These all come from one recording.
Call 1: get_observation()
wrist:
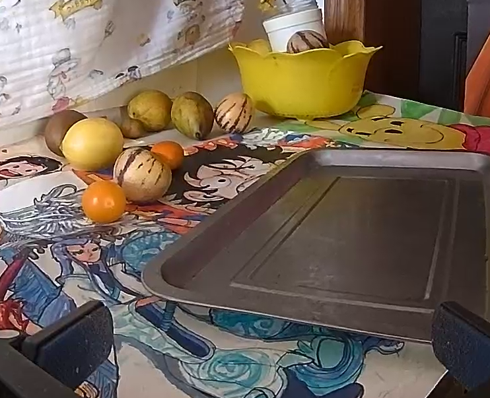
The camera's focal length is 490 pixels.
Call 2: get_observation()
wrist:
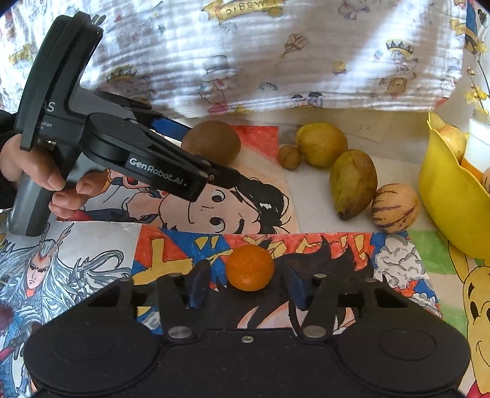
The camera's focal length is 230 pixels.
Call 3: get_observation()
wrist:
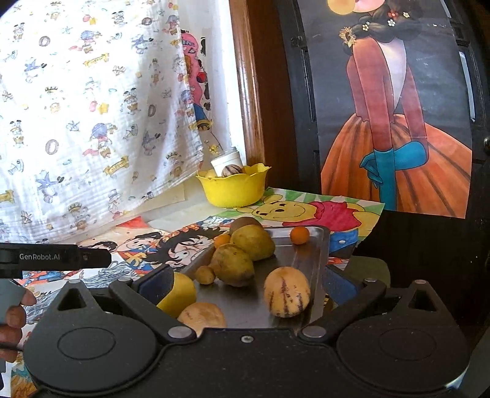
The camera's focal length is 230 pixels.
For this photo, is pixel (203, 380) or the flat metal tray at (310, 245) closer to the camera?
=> Pixel (203, 380).
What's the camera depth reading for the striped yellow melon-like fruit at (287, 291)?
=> 205 millimeters.
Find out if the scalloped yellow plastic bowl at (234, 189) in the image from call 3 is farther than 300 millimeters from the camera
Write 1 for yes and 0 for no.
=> 1
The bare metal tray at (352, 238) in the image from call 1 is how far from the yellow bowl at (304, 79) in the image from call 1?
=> 340 millimeters.
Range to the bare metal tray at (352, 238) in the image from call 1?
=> 323 millimeters.
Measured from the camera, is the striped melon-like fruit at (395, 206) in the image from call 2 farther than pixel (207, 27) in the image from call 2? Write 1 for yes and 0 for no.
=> 1
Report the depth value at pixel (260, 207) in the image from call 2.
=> 216 millimeters.
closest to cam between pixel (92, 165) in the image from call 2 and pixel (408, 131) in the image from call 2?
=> Pixel (92, 165) in the image from call 2.
